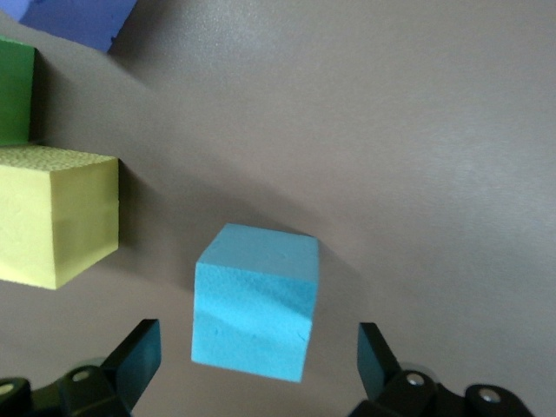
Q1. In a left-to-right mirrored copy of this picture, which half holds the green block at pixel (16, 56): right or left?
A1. Right.

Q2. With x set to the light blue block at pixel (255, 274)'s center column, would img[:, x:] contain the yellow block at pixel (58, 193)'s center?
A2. No.

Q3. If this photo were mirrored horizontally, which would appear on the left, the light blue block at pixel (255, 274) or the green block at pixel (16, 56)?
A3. The light blue block.

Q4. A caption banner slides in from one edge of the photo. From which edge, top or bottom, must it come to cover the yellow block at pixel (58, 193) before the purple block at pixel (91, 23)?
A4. Bottom.

